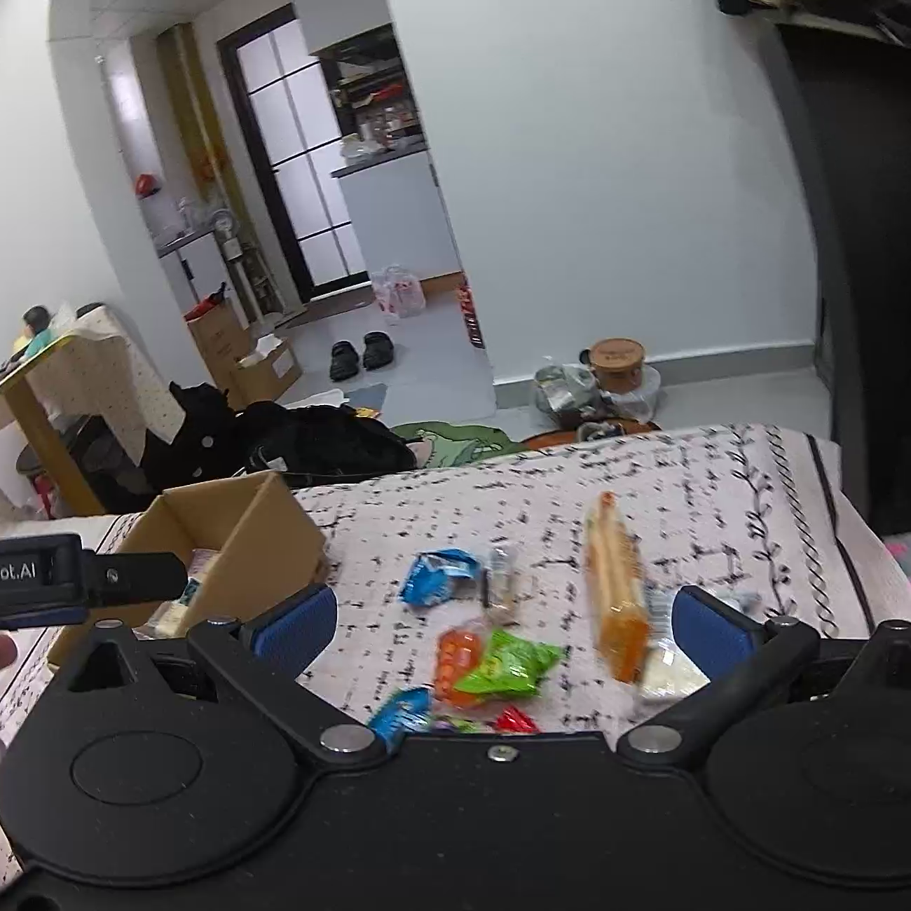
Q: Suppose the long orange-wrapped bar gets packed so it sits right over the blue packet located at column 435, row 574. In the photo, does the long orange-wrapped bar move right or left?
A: left
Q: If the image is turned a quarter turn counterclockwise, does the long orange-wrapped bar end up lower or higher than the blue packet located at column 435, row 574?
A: higher
